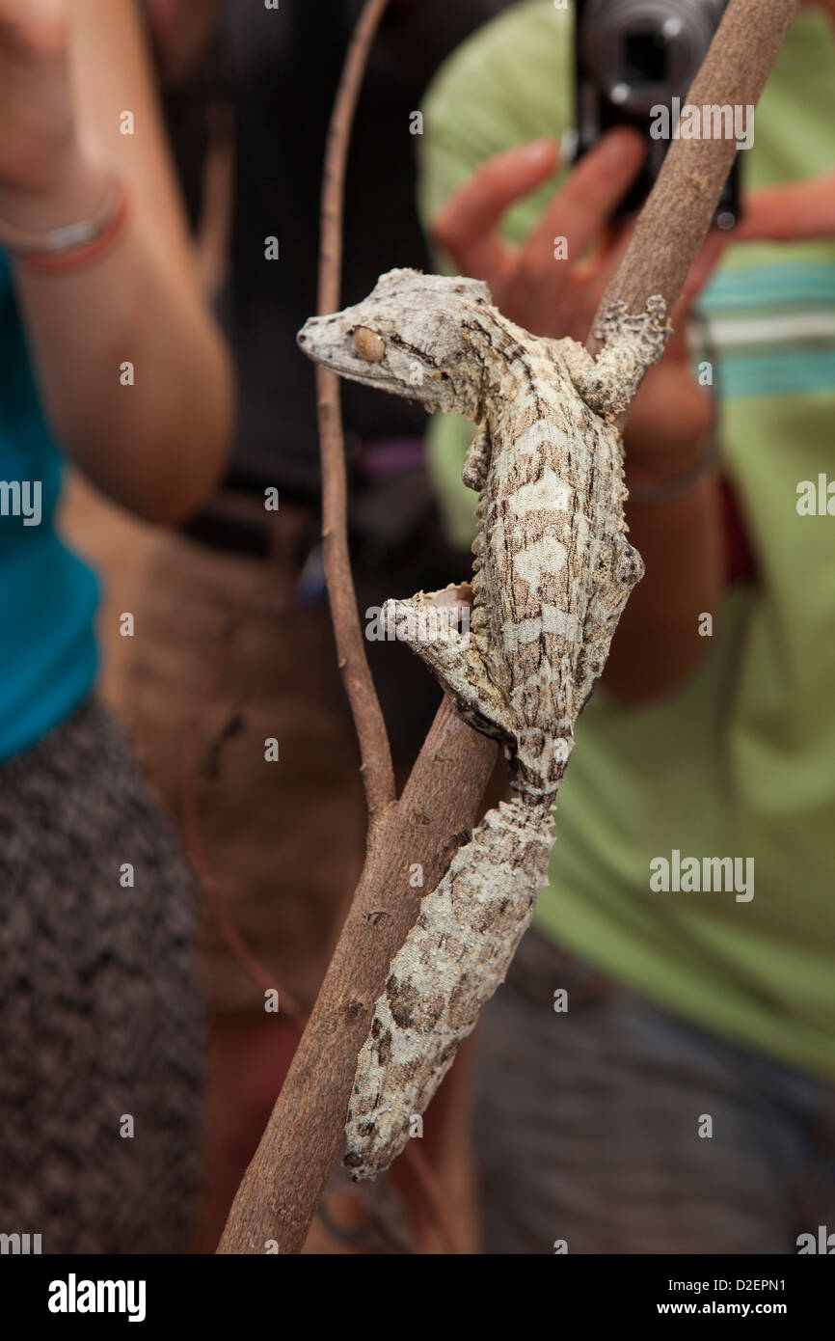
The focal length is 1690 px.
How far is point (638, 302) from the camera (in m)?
0.42
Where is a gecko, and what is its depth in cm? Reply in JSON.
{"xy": [505, 639], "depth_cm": 40.9}
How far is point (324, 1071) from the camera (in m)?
0.40
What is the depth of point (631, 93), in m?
0.61
